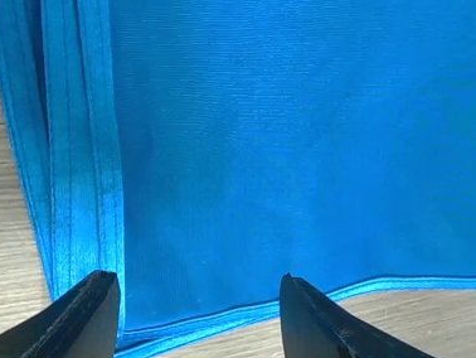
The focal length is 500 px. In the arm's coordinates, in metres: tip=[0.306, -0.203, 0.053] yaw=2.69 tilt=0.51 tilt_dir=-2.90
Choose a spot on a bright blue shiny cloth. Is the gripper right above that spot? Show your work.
Bright blue shiny cloth: at (335, 101)
Going straight down, the gripper lands at: (154, 219)
Gap right in the image ≈ 0.072 m
Gap up in the image ≈ 0.036 m
Image right, in the arm's axes = (cos(yaw), sin(yaw)) = (cos(2.69), sin(2.69)) = (-0.900, 0.436)
Image up, in the arm's axes = (-sin(yaw), cos(yaw)) = (-0.436, -0.900)
Move = gap right · image right + gap up · image up = 0.072 · (-0.900, 0.436) + 0.036 · (-0.436, -0.900) = (-0.080, -0.001) m
Target = tip + move = (0.306, -0.203) + (-0.080, -0.001) = (0.226, -0.204) m
Distance to move = √((-0.080)² + (-0.001)²) = 0.080 m
Lined up (within 0.02 m)? 0.080 ≥ 0.02, so no
